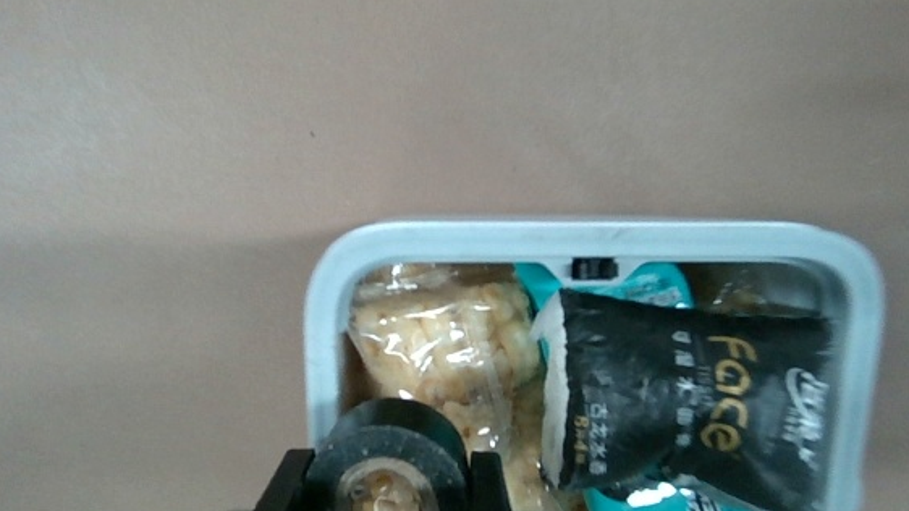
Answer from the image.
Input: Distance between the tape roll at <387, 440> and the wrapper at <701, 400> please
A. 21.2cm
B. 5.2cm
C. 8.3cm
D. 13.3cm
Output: C
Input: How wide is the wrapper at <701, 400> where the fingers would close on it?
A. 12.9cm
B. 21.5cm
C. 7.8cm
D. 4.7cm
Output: D
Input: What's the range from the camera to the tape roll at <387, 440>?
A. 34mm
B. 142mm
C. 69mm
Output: B
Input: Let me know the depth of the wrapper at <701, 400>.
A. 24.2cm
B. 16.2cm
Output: B
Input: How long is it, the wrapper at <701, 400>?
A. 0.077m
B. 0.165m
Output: A
